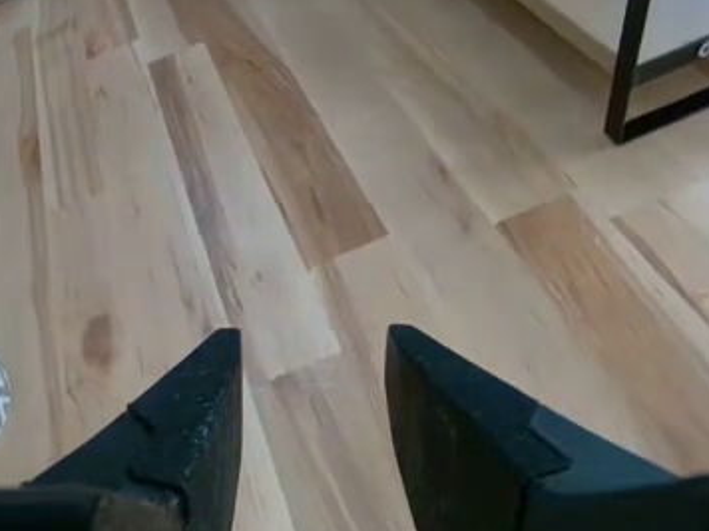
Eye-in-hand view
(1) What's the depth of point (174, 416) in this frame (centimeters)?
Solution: 7.1 cm
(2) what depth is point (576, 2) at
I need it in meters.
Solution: 0.327 m
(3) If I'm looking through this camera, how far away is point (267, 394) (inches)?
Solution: 11.0 in
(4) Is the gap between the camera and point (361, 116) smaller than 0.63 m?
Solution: yes
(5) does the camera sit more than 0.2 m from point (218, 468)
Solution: no
